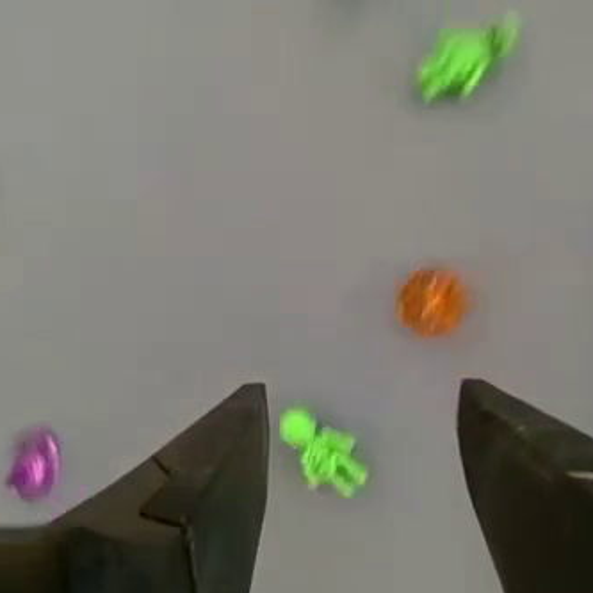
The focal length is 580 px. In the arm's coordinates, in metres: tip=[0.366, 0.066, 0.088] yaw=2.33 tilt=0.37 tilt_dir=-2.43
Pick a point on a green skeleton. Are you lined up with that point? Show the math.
Green skeleton: pixel (326, 446)
Spot straight below the gripper: (331, 375)
Offset right in the picture: about -0.002 m
Offset up in the picture: about -0.023 m
Picture right, in the arm's axes = (cos(yaw), sin(yaw)) = (cos(2.33), sin(2.33)) = (-0.688, 0.725)
Picture up, in the arm's axes = (-sin(yaw), cos(yaw)) = (-0.725, -0.688)
Move = offset right * picture right + offset up * picture up = -0.002 * (-0.688, 0.725) + (-0.023) * (-0.725, -0.688) = (0.018, 0.014) m
New position = tip + move = (0.366, 0.066) + (0.018, 0.014) = (0.384, 0.080) m
Distance to move = sqrt(0.018^2 + 0.014^2) = 0.023 m
Lined up (within 0.02 m)? 0.023 >= 0.02, so no
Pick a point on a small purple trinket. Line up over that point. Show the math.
Small purple trinket: pixel (32, 478)
Spot straight below the gripper: (331, 375)
Offset right in the picture: about -0.102 m
Offset up in the picture: about -0.035 m
Picture right, in the arm's axes = (cos(yaw), sin(yaw)) = (cos(2.33), sin(2.33)) = (-0.688, 0.725)
Picture up, in the arm's axes = (-sin(yaw), cos(yaw)) = (-0.725, -0.688)
Move = offset right * picture right + offset up * picture up = -0.102 * (-0.688, 0.725) + (-0.035) * (-0.725, -0.688) = (0.096, -0.050) m
New position = tip + move = (0.366, 0.066) + (0.096, -0.050) = (0.462, 0.016) m
Distance to move = sqrt(0.096^2 + (-0.050)^2) = 0.108 m
Lined up to begin with (within 0.02 m)? 0.108 >= 0.02, so no
